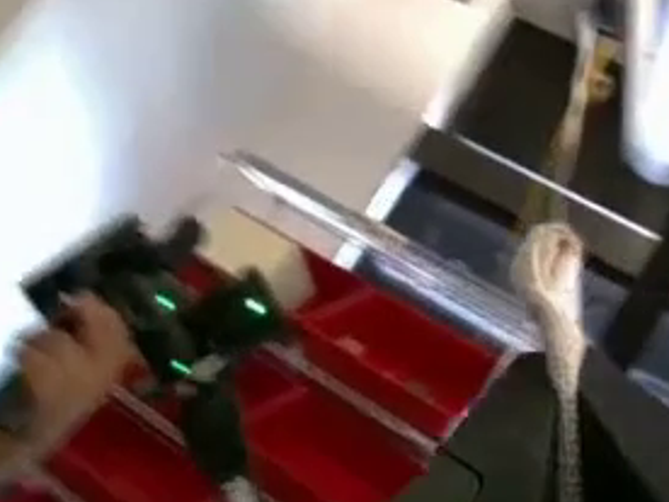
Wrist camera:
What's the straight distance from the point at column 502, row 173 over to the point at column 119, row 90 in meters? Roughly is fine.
Approximately 1.7 m
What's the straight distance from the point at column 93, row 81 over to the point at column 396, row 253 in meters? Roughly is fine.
Approximately 1.4 m
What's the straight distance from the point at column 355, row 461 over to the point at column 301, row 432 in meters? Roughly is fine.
Approximately 0.2 m
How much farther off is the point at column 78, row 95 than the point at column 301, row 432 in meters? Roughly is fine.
Approximately 0.5 m
